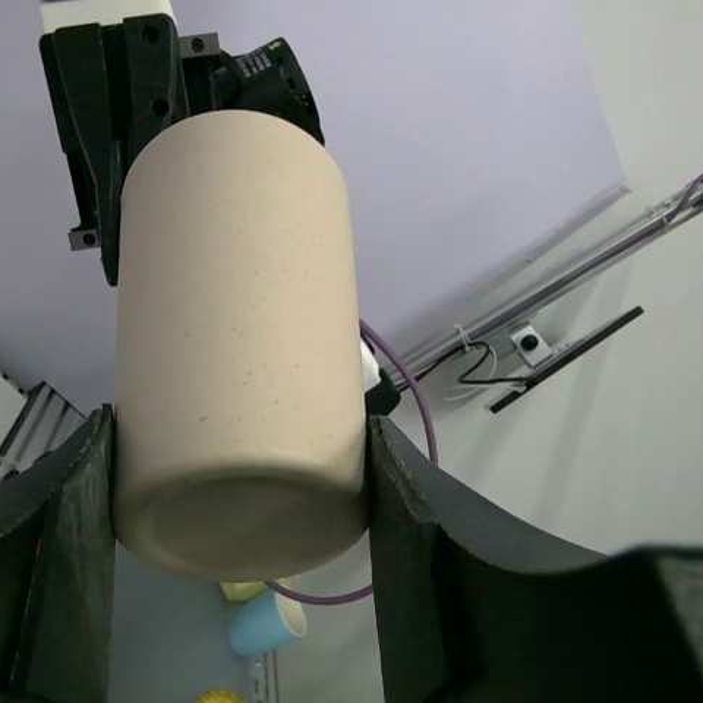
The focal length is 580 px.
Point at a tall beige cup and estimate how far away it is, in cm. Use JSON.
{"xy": [240, 381], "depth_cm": 12.6}
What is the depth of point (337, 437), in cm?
12.9
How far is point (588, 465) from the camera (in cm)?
112.5
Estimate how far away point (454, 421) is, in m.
1.037
